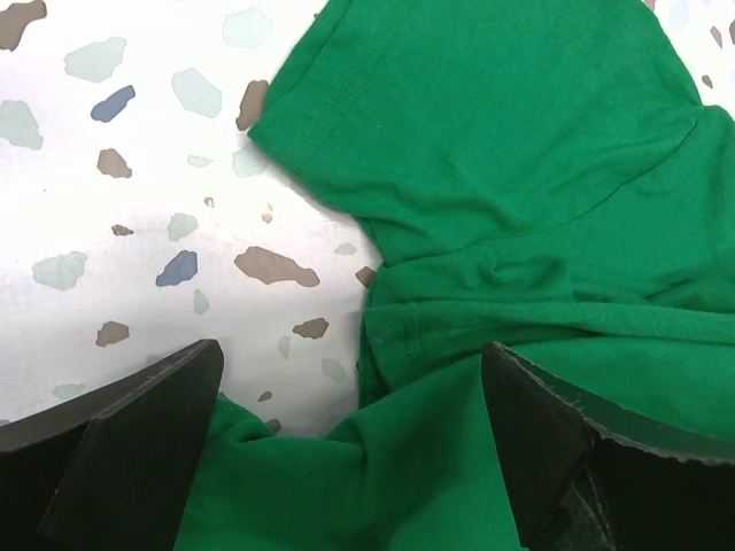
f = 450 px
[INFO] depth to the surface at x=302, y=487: 14.7 cm
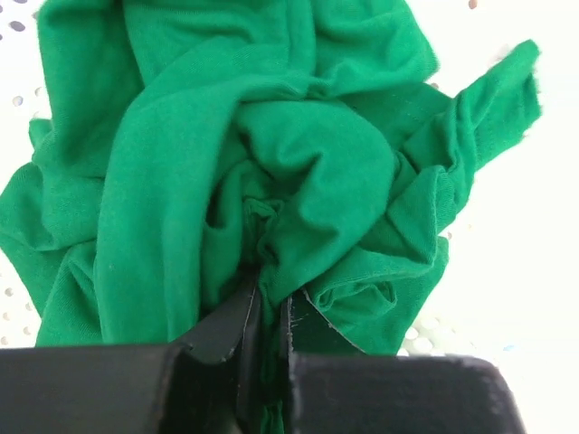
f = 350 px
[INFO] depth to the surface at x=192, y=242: 10.5 cm
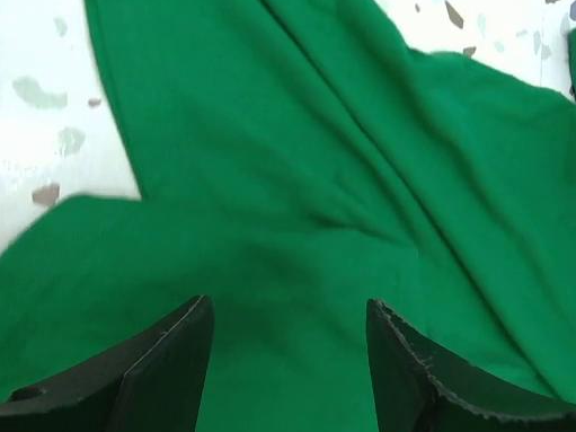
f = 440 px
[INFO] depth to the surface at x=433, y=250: 24.1 cm
